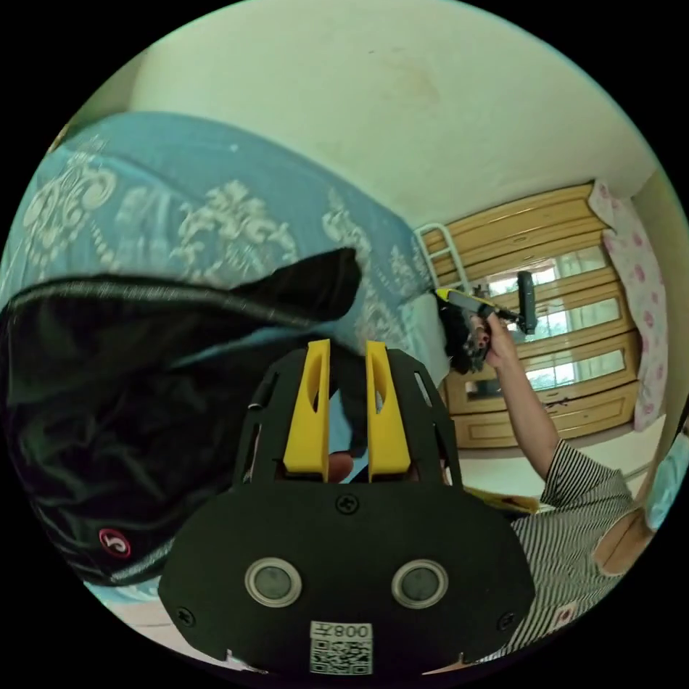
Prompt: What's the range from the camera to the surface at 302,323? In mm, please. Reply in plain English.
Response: The estimated depth of the surface at 302,323 from the camera is 312 millimetres.

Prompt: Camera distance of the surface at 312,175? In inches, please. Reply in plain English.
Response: In this image, the depth of the surface at 312,175 is roughly 18.4 inches.

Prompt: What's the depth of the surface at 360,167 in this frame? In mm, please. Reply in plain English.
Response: Seen from the camera, the surface at 360,167 lies at a depth of 583 millimetres.

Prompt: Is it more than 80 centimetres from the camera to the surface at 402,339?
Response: nope

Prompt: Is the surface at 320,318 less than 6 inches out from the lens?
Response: nope

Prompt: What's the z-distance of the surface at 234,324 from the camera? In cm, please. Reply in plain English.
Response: From where the picture was taken, the surface at 234,324 is about 23.5 centimetres away.

